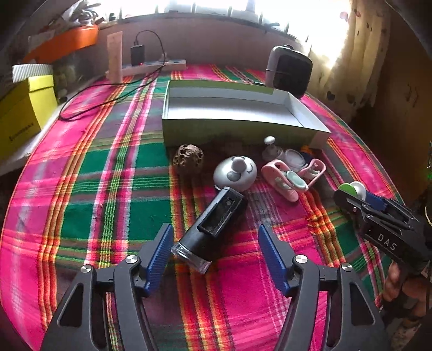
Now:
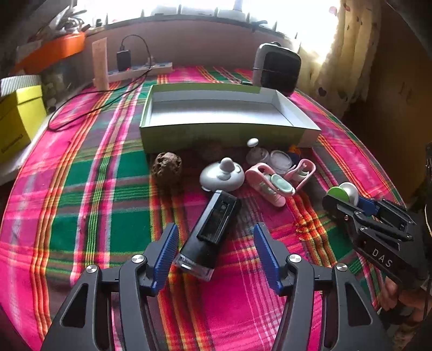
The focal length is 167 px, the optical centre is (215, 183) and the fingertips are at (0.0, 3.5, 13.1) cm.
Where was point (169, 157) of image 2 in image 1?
[192, 149]
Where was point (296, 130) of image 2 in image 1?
[307, 131]
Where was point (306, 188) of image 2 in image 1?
[316, 186]
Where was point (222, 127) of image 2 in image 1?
[241, 124]
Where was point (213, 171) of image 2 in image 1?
[226, 168]
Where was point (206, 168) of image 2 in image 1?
[220, 165]
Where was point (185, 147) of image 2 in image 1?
[205, 141]
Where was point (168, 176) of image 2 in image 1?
[191, 167]
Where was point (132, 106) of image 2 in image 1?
[148, 100]
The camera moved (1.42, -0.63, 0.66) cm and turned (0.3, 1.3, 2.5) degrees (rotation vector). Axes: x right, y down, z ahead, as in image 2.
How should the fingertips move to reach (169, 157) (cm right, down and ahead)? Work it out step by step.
Match in image 1: (192, 149)
Lens distortion: small
With the camera's turn undone = (192, 149) rotated by (-0.3, -1.3, -2.5) degrees = (187, 151)
Disparity in x = 187 - 169 = 18 px
Pixels from centre = 187 - 215 = -28 px
Depth = (focal length * move right - pixels from centre * move ahead) / disparity = (167 * 1.42 - (-28) * 0.66) / 18 = (237.14 - (-18.48)) / 18 = 255.62 / 18 = 14.2 cm
Right of the camera: about -4.1 cm
Down from the camera: about -2.3 cm
From the fingertips = (right, down, depth) - fingertips = (-4.1, -2.3, 14.2) - (0.0, 3.5, 13.1) = (-4.1, -5.8, 1.1) cm
Between the fingers? no
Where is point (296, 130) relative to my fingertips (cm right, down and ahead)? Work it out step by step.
Match in image 1: (307, 131)
Lens distortion: too large to triangulate
Estimated depth: about 19.1 cm
Right of the camera: about 10.5 cm
Down from the camera: about -7.0 cm
From the fingertips = (right, down, depth) - fingertips = (10.5, -7.0, 19.1) - (0.0, 3.5, 13.1) = (10.5, -10.5, 6.0) cm
Between the fingers? no
